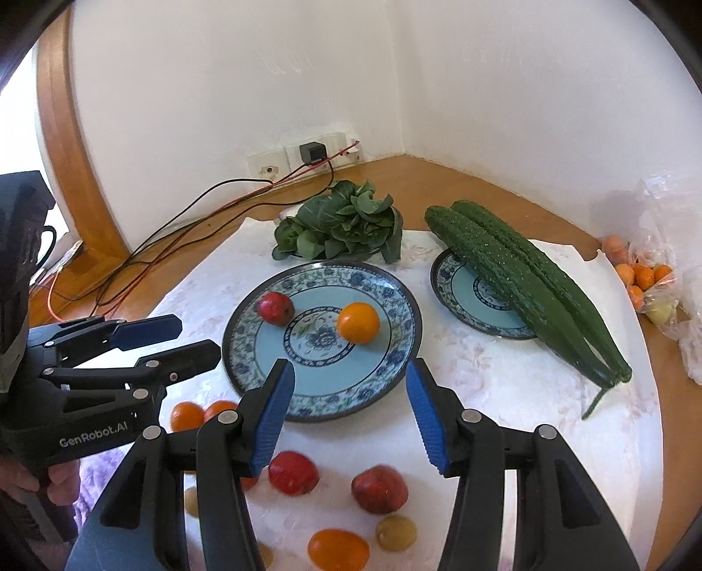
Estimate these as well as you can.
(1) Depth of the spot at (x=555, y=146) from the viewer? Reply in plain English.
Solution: The depth is 30.9 centimeters.
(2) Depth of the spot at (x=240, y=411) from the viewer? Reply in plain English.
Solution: The depth is 7.8 centimeters.
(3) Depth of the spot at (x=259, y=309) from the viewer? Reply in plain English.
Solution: The depth is 24.3 centimeters.
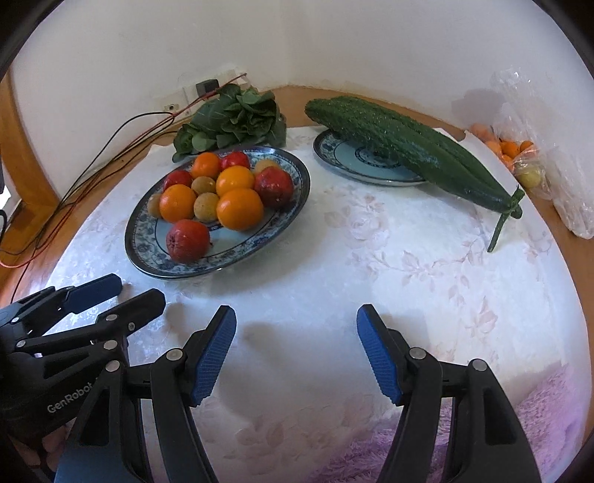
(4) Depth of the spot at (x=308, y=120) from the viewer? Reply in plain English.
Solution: The depth is 33.9 centimeters.
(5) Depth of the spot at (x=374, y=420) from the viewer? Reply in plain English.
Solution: The depth is 8.6 centimeters.
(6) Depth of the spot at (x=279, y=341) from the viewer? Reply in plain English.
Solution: The depth is 12.0 centimeters.
